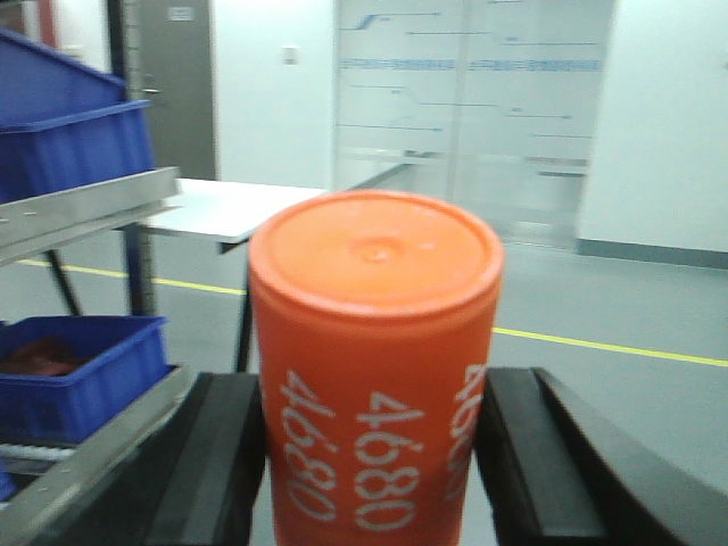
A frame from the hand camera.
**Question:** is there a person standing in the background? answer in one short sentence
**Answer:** no, there's nobody in view.

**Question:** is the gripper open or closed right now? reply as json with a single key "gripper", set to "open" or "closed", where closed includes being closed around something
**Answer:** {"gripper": "closed"}

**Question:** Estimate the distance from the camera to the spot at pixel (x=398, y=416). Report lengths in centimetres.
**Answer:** It's roughly 8.3 centimeters from the lens.

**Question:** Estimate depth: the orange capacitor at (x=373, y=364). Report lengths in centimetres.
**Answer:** About 7.9 centimeters from the camera.

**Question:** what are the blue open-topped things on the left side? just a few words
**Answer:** blue plastic bins

